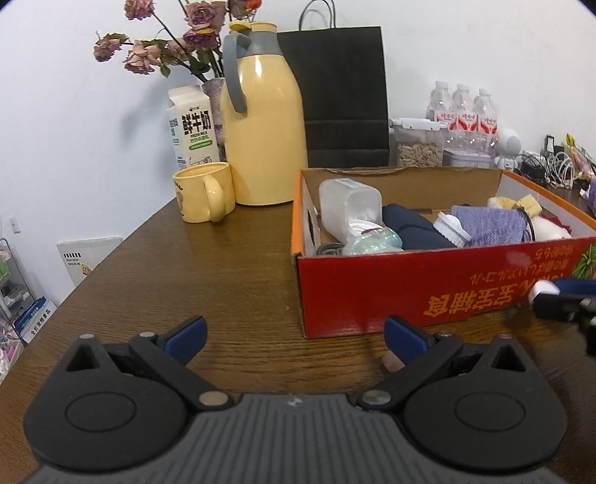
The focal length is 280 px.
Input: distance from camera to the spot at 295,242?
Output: The spot at 295,242 sits about 17.3 cm away.
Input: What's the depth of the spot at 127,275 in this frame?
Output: I'd say 29.8 cm.
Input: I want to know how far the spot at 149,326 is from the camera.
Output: I'd say 21.8 cm.
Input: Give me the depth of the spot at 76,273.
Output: It's 90.9 cm away.
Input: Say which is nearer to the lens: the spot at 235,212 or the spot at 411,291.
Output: The spot at 411,291 is closest.
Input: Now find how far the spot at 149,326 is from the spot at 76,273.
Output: Roughly 106.2 cm.
